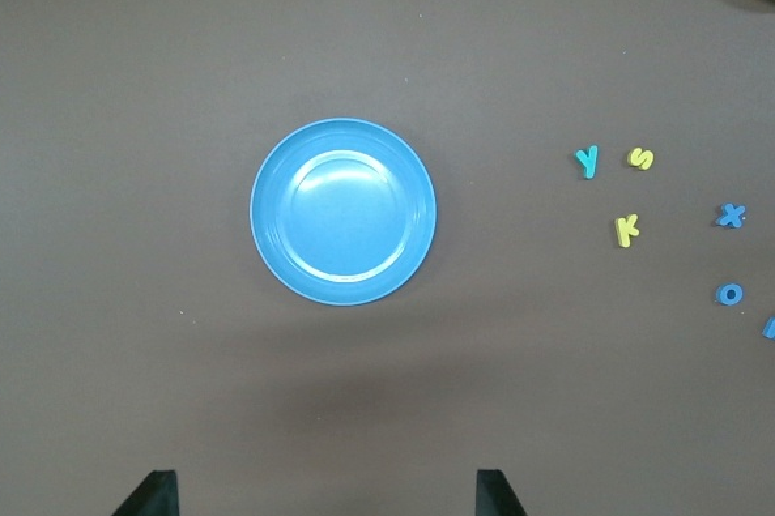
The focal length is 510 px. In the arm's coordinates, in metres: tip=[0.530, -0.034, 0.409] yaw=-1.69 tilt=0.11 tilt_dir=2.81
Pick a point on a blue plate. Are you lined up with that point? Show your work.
Blue plate: pixel (344, 196)
Where the gripper would land: (360, 274)
Gap right in the image ≈ -0.016 m
Gap up in the image ≈ 0.085 m
Image right, in the arm's axes = (cos(yaw), sin(yaw)) = (cos(-1.69), sin(-1.69)) = (-0.119, -0.993)
Image up, in the arm's axes = (-sin(yaw), cos(yaw)) = (0.993, -0.119)
Move = gap right * image right + gap up * image up = -0.016 * (-0.119, -0.993) + 0.085 * (0.993, -0.119) = (0.086, 0.006) m
Target = tip + move = (0.530, -0.034) + (0.086, 0.006) = (0.616, -0.028) m
Distance to move = sqrt(0.086^2 + 0.006^2) = 0.086 m
Lined up (within 0.02 m)? 0.086 >= 0.02, so no
